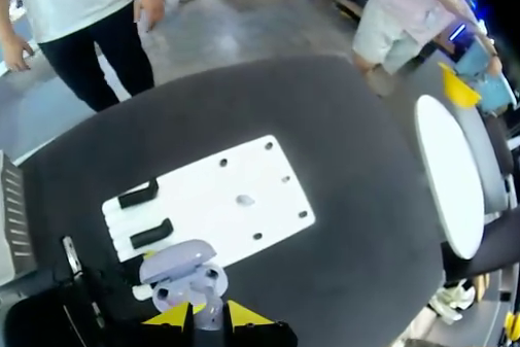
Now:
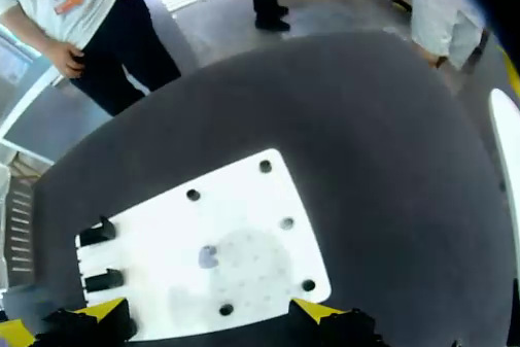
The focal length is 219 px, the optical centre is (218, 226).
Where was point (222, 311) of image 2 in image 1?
[255, 237]
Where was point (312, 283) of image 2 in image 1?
[305, 213]
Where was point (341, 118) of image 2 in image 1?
[308, 119]
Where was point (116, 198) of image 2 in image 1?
[148, 167]
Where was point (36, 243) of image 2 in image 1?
[31, 226]
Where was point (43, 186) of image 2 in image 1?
[38, 168]
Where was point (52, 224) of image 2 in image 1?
[58, 200]
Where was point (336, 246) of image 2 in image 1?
[313, 192]
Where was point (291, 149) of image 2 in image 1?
[281, 136]
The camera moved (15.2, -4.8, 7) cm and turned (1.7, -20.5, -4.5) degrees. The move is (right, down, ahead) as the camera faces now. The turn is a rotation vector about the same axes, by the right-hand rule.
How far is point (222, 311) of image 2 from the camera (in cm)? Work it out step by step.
In image 1: (255, 237)
Lens distortion: small
With the camera's turn undone = (255, 237) rotated by (-1.7, 20.5, 4.5) degrees = (344, 252)
Shift in x = 344 - 222 = 122 px
Pixels from centre = 344 - 218 = 126 px
Depth = (focal length * move right - pixels from centre * move ahead) / shift = (219 * 15.2 - 126 * 7) / 122 = (3328.8 - 882) / 122 = 2446.8 / 122 = 20.1 cm
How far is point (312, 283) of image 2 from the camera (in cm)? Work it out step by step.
In image 1: (305, 213)
Lens distortion: too large to triangulate
Depth by eye: about 18.2 cm
